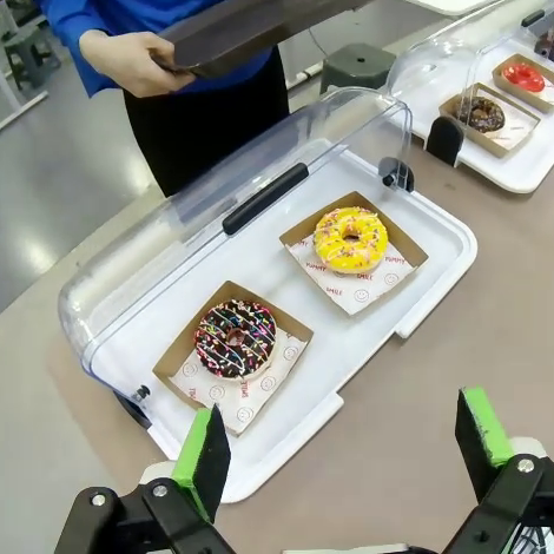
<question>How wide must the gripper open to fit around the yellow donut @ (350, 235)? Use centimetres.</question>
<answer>9.0 centimeters</answer>
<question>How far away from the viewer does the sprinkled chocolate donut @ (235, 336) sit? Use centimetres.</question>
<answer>46.7 centimeters</answer>
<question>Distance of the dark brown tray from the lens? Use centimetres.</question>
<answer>46.3 centimeters</answer>
